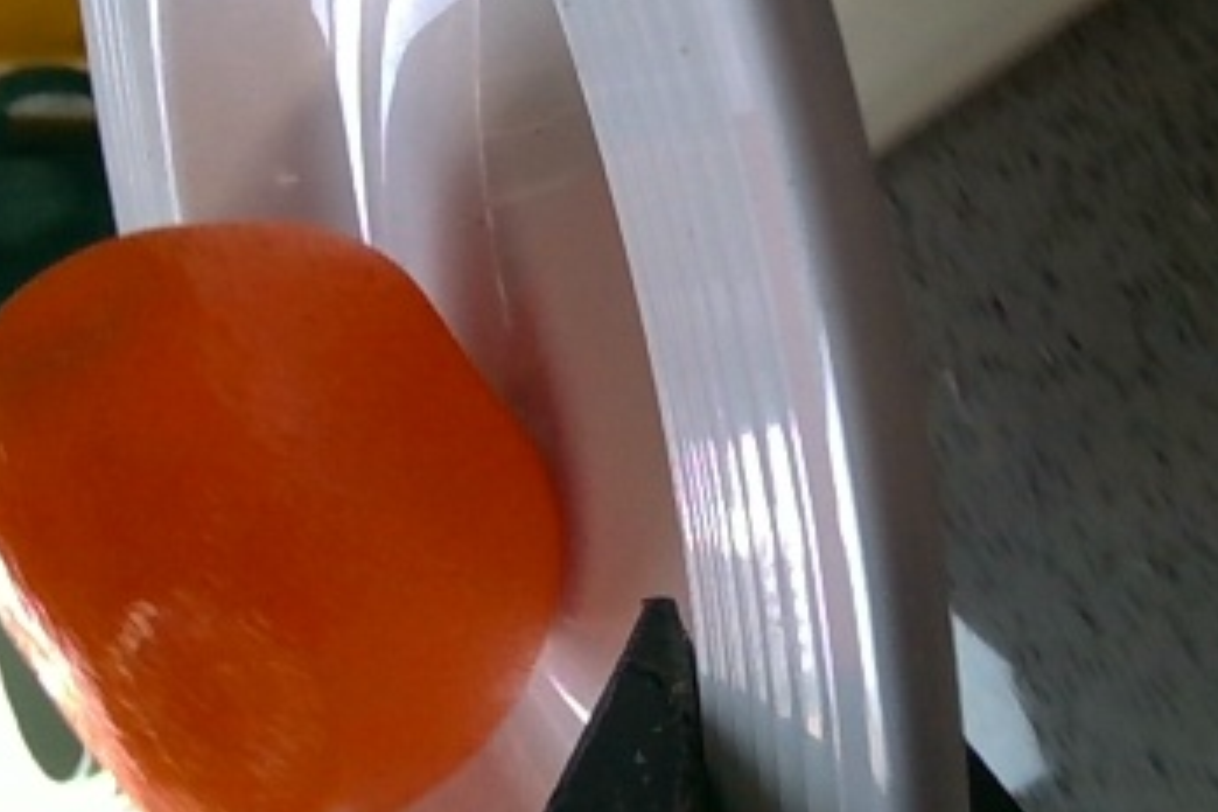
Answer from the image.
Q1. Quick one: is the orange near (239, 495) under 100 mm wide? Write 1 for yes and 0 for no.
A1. 1

